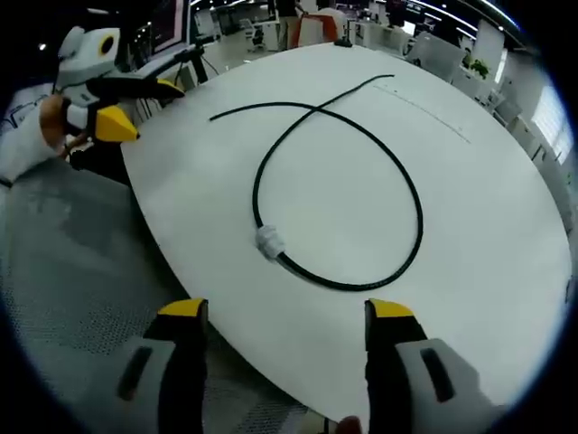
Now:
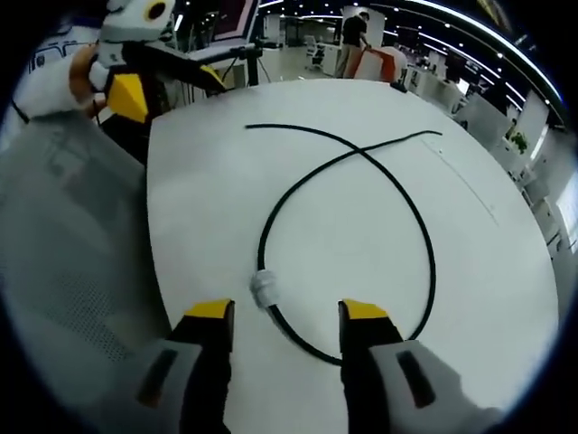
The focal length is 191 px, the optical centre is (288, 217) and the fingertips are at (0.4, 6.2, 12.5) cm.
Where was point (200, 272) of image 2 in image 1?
[209, 249]
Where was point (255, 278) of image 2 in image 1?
[258, 236]
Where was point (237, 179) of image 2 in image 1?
[216, 164]
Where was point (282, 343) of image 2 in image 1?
[297, 283]
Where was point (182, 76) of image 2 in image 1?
[144, 94]
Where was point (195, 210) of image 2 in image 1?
[188, 202]
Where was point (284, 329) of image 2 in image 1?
[296, 271]
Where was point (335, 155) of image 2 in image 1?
[296, 118]
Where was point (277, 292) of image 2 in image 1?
[281, 240]
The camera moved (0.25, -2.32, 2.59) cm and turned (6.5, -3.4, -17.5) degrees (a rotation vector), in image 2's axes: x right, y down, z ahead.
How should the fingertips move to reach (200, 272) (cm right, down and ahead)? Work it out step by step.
Match in image 1: (209, 249)
Lens distortion: too large to triangulate
Estimated depth ≈ 17.2 cm
Right of the camera ≈ -9.0 cm
Down from the camera ≈ 5.6 cm
Offset = (right, down, depth) - fingertips = (-9.0, 5.6, 17.2) - (0.4, 6.2, 12.5) = (-9.4, -0.6, 4.7) cm
Would the fingertips close on that exact spot? no
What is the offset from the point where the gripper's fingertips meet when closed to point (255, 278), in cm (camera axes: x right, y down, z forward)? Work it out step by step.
Match in image 1: (258, 236)
Lens distortion: too large to triangulate
Estimated depth ≈ 16.1 cm
Right of the camera ≈ -3.0 cm
Down from the camera ≈ 5.4 cm
Offset = (right, down, depth) - fingertips = (-3.0, 5.4, 16.1) - (0.4, 6.2, 12.5) = (-3.4, -0.8, 3.6) cm
Would the fingertips close on that exact spot? no
